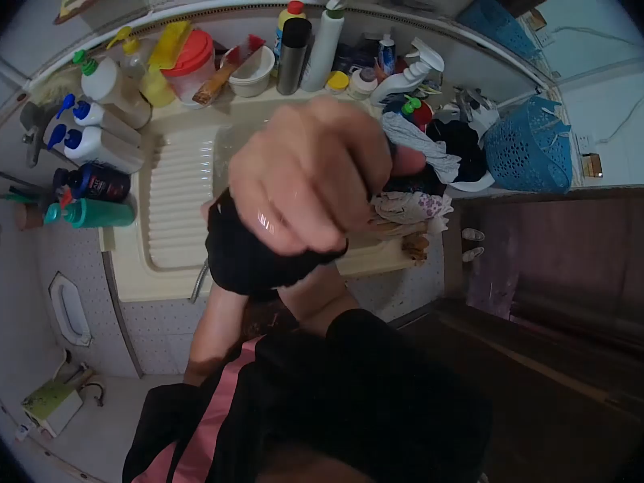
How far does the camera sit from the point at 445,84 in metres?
0.632

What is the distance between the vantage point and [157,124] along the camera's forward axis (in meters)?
0.489

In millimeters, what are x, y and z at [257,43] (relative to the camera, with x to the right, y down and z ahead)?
(-140, -427, 393)

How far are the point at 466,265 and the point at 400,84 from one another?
1507 mm

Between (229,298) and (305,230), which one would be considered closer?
(305,230)

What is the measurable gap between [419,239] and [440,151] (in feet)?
0.735

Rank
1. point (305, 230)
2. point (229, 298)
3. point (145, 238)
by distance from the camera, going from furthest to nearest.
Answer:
point (145, 238)
point (229, 298)
point (305, 230)

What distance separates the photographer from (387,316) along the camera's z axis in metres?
1.407

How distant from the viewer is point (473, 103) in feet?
2.209

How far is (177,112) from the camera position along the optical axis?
1.620 ft

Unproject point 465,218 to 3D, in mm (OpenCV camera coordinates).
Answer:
(989, -158, 1501)

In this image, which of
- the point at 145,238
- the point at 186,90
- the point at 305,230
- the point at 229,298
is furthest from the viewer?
the point at 145,238

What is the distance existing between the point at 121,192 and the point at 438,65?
74.8 centimetres

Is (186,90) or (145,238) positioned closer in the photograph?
(186,90)

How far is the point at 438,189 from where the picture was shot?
650 millimetres

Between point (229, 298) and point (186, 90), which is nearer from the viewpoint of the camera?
point (229, 298)

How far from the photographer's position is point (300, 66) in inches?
16.70

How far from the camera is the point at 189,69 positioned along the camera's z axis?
0.326 metres

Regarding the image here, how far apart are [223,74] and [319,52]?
0.206 metres

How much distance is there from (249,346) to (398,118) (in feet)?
1.713

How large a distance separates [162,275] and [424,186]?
69.0 cm

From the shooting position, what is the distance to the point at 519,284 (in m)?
1.699

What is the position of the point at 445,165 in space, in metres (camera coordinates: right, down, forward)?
(0.300, -0.182, 0.525)
